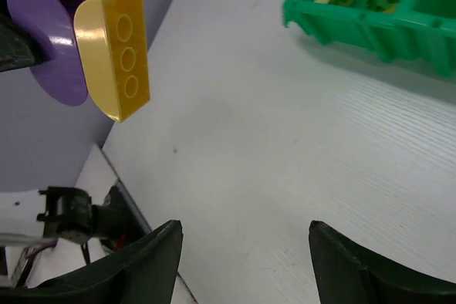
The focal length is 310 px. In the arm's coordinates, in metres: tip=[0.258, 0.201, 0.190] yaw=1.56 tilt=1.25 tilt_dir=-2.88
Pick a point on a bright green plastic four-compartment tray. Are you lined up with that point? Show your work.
Bright green plastic four-compartment tray: pixel (446, 32)
Spot straight below the gripper: (373, 250)
Gap right in the image ≈ 0.094 m
Gap up in the image ≈ 0.140 m
Image right, in the arm's axes = (cos(yaw), sin(yaw)) = (cos(1.56), sin(1.56)) = (0.011, 1.000)
Image up, in the arm's axes = (-sin(yaw), cos(yaw)) = (-1.000, 0.011)
Move = gap right × image right + gap up × image up = 0.094 × (0.011, 1.000) + 0.140 × (-1.000, 0.011) = (-0.139, 0.096) m
New position = tip + move = (0.258, 0.201) + (-0.139, 0.096) = (0.119, 0.297) m
Distance to move = √((-0.139)² + 0.096²) = 0.169 m
Lined up (within 0.02 m)? 0.169 ≥ 0.02, so no
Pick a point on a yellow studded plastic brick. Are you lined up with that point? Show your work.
Yellow studded plastic brick: pixel (109, 26)
Spot straight below the gripper: (373, 250)
Gap right in the image ≈ -0.024 m
Gap up in the image ≈ 0.086 m
Image right, in the arm's axes = (cos(yaw), sin(yaw)) = (cos(1.56), sin(1.56)) = (0.011, 1.000)
Image up, in the arm's axes = (-sin(yaw), cos(yaw)) = (-1.000, 0.011)
Move = gap right × image right + gap up × image up = -0.024 × (0.011, 1.000) + 0.086 × (-1.000, 0.011) = (-0.086, -0.023) m
New position = tip + move = (0.258, 0.201) + (-0.086, -0.023) = (0.172, 0.178) m
Distance to move = √((-0.086)² + (-0.023)²) = 0.089 m
Lined up (within 0.02 m)? 0.089 ≥ 0.02, so no
